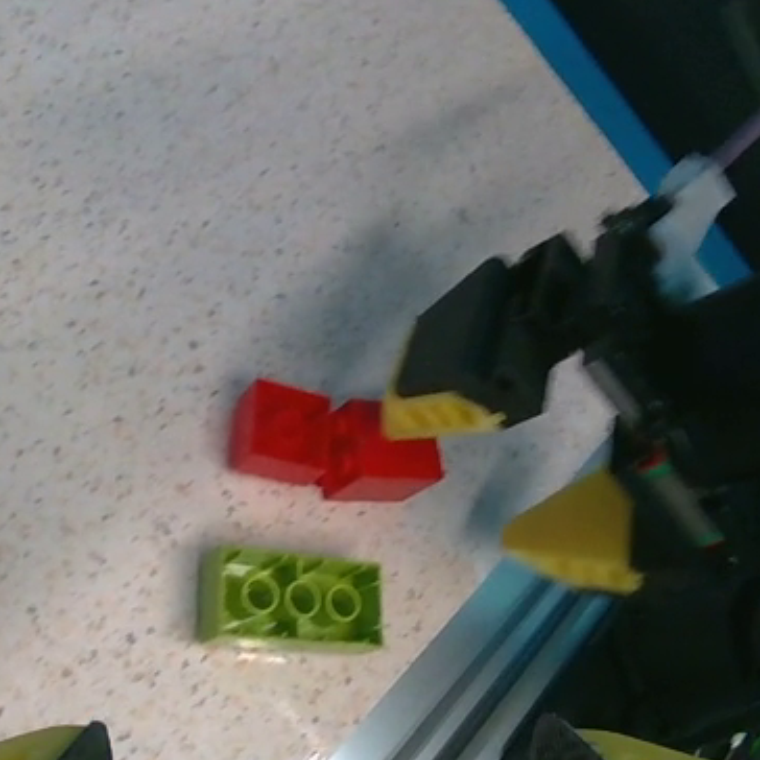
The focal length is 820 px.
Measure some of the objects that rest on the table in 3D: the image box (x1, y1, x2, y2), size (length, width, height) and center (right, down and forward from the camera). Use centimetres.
1. green toy block: [198, 545, 382, 651]; [6.5, 3.4, 2.3]; [-3.4, 8.0, 28.3] cm
2. red toy block: [230, 378, 332, 484]; [3.3, 3.2, 2.4]; [-4.1, 2.3, 30.9] cm

